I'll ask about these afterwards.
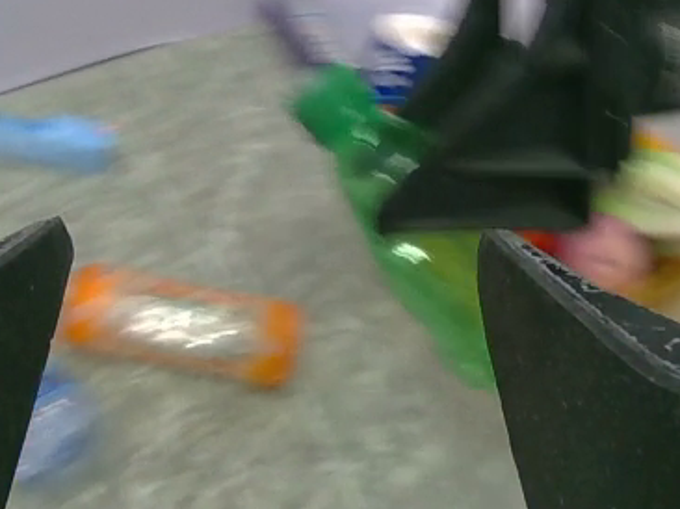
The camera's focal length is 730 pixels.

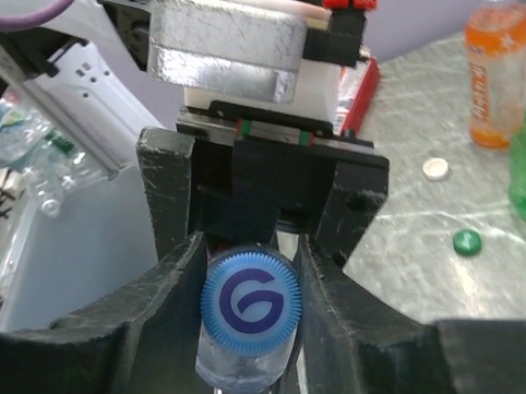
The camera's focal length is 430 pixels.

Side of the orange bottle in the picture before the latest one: left.
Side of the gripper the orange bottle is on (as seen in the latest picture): right
